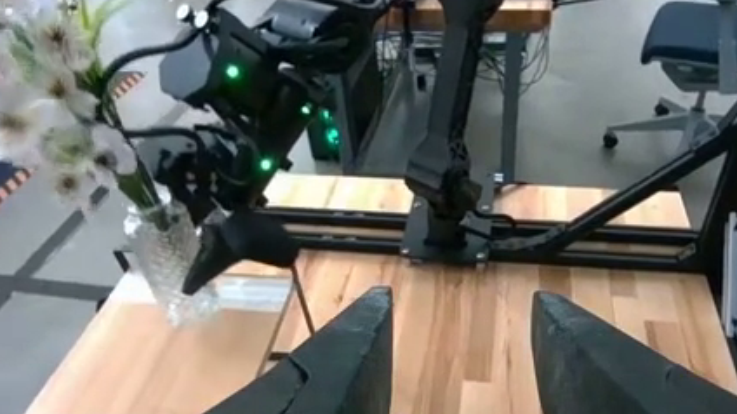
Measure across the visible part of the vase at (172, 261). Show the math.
Physical size ~ 5.1 cm
Edges: (139, 272), (197, 253)
Size in pixels = sqrt((197 - 139)**2 + (272 - 253)**2) = 61 px
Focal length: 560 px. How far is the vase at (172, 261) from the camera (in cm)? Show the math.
Depth = focal length * physical size / size in pixels = 560 * 5.1 / 61 = 46.8 cm
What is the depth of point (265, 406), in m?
0.06
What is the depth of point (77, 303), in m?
1.95
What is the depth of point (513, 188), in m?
0.94
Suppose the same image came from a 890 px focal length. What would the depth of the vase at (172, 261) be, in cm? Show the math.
Depth = focal length * physical size / size in pixels = 890 * 5.1 / 61 = 74.4 cm
